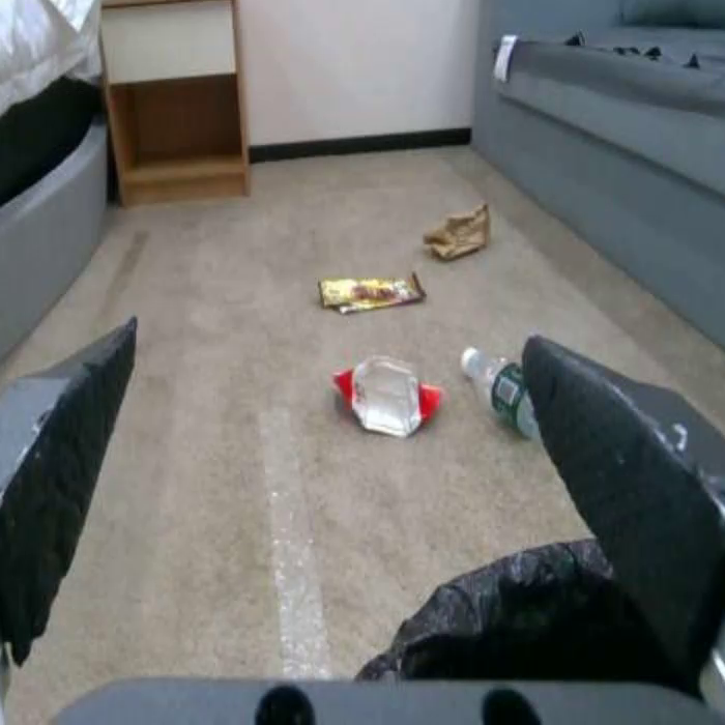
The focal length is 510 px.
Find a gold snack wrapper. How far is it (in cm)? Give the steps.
Pixel: (353, 296)
Edges: (321, 298), (423, 289)
Span in the image = sqrt((423 - 321)**2 + (298 - 289)**2) = 102 px
Actual span ~ 20.9 cm
Depth = focal length * actual span / span in the image = 510 * 20.9 / 102 = 104.5 cm
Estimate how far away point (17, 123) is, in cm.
102.4
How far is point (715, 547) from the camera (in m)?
0.08
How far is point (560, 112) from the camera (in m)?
1.20
